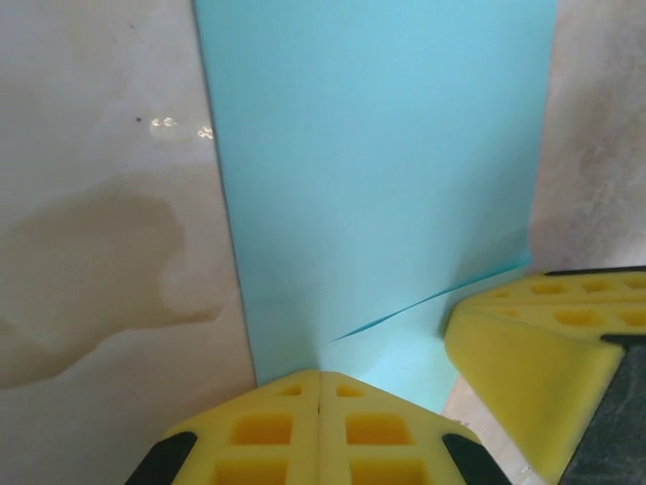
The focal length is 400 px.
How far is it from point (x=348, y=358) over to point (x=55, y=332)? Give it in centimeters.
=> ~6 centimeters
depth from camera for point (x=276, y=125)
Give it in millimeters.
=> ~70 millimeters
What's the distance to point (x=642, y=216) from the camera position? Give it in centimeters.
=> ~17 centimeters
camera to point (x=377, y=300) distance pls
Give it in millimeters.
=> ~97 millimeters
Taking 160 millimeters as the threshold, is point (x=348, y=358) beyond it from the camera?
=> no
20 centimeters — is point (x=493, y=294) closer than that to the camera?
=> yes
